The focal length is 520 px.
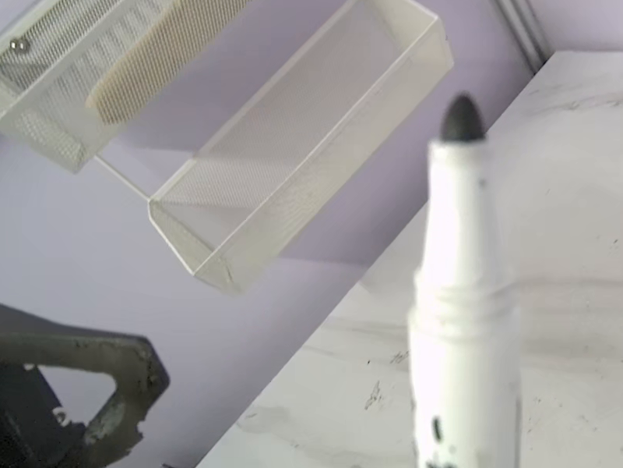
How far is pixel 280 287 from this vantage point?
705 mm

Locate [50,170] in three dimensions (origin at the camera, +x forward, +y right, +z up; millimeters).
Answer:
(615, -241, 56)

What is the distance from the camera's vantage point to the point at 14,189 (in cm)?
61.4

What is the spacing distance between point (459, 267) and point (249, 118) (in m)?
0.583

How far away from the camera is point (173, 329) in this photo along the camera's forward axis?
686mm

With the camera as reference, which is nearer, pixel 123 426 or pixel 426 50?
pixel 123 426

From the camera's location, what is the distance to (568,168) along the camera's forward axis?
0.504 metres

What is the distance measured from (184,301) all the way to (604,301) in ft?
1.580

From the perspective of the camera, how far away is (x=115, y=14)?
1.463 ft

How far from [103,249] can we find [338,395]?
0.952 feet

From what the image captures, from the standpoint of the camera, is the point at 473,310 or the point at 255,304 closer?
the point at 473,310

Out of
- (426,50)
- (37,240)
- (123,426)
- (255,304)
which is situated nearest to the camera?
(123,426)

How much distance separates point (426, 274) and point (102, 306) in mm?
649

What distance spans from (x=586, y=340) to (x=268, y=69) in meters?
0.437

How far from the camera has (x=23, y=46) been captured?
0.570m

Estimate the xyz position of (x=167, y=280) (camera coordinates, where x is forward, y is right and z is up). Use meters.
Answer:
(0.671, -0.152, -0.052)

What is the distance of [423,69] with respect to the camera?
0.523 meters

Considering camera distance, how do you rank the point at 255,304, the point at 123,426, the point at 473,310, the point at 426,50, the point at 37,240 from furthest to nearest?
the point at 255,304, the point at 37,240, the point at 426,50, the point at 123,426, the point at 473,310

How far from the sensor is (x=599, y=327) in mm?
365

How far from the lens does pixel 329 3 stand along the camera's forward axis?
62.1 centimetres

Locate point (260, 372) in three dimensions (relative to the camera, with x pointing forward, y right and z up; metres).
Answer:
(0.726, -0.057, -0.171)

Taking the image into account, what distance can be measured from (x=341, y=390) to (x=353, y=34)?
0.370 metres

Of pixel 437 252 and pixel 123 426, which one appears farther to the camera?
pixel 123 426
